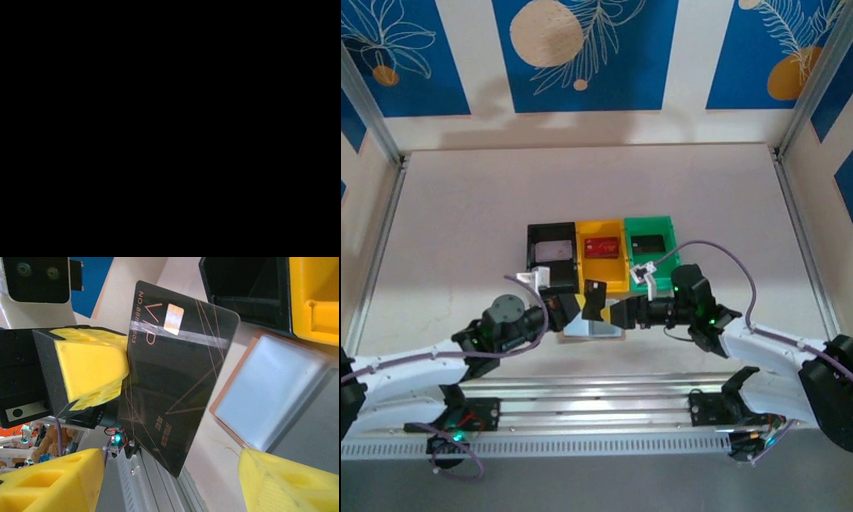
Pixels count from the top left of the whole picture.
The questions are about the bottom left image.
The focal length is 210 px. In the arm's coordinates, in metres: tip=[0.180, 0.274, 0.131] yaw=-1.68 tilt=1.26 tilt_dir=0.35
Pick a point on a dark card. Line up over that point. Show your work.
Dark card: pixel (175, 379)
Where the gripper would land: (179, 460)
Error right in the picture ≈ 0.018 m
Error up in the picture ≈ 0.029 m
Picture right, in the arm's axes = (cos(yaw), sin(yaw)) = (cos(-1.68), sin(-1.68)) = (-0.109, -0.994)
Picture up, in the arm's axes = (-sin(yaw), cos(yaw)) = (0.994, -0.109)
Move = error right · picture right + error up · picture up = 0.018 · (-0.109, -0.994) + 0.029 · (0.994, -0.109) = (0.027, -0.021) m
Goal = tip + move = (0.180, 0.274) + (0.027, -0.021) = (0.207, 0.253) m
Length of the move = √(0.027² + (-0.021)²) = 0.034 m
Lined up to begin with (within 0.02 m)? 0.034 ≥ 0.02, so no
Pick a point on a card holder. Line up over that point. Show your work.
Card holder: pixel (275, 395)
Where the gripper would land: (179, 460)
Error right in the picture ≈ 0.000 m
Error up in the picture ≈ 0.069 m
Picture right, in the arm's axes = (cos(yaw), sin(yaw)) = (cos(-1.68), sin(-1.68)) = (-0.109, -0.994)
Picture up, in the arm's axes = (-sin(yaw), cos(yaw)) = (0.994, -0.109)
Move = error right · picture right + error up · picture up = 0.000 · (-0.109, -0.994) + 0.069 · (0.994, -0.109) = (0.069, -0.008) m
Goal = tip + move = (0.180, 0.274) + (0.069, -0.008) = (0.249, 0.266) m
Length of the move = √(0.069² + (-0.008)²) = 0.069 m
Lined up to begin with (within 0.02 m)? 0.069 ≥ 0.02, so no
